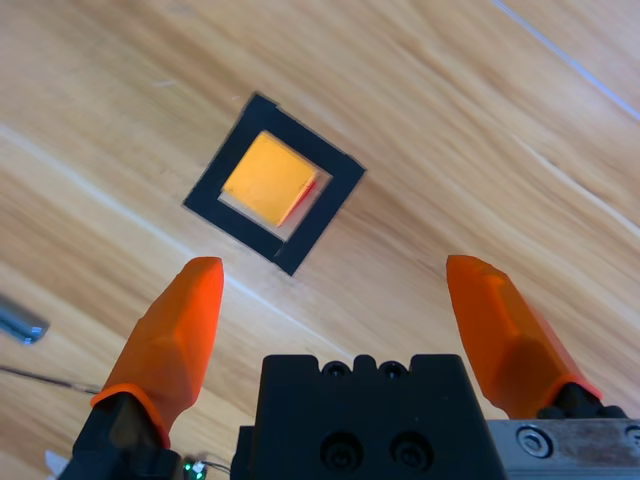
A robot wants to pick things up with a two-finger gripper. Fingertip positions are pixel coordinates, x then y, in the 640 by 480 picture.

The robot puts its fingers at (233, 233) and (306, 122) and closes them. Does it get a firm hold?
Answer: Yes

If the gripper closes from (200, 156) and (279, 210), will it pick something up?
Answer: No

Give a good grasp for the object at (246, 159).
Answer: [[235, 153], [312, 210]]

